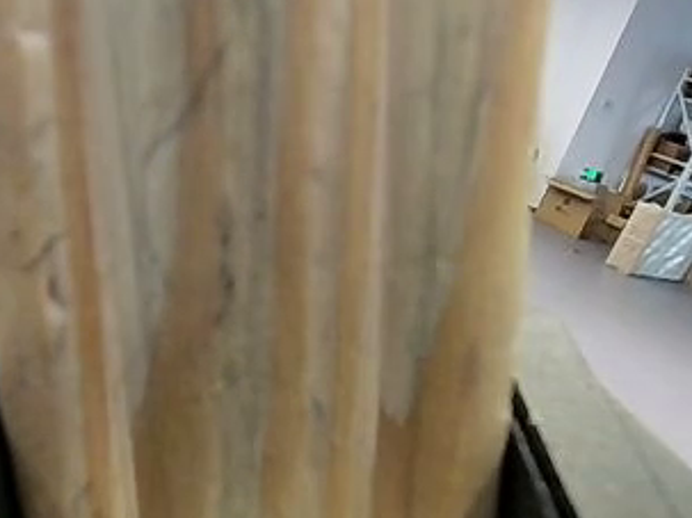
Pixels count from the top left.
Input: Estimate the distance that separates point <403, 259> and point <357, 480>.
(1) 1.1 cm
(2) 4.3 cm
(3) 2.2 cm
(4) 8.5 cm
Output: (3) 2.2 cm
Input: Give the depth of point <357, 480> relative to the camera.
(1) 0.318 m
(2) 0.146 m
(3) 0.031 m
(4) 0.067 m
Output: (4) 0.067 m
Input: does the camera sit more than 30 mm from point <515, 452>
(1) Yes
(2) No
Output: (1) Yes
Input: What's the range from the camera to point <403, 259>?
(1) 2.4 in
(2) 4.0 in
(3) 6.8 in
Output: (1) 2.4 in
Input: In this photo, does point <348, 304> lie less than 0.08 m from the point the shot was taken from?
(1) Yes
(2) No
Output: (1) Yes
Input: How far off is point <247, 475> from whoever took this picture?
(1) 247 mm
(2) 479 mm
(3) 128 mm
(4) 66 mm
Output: (4) 66 mm
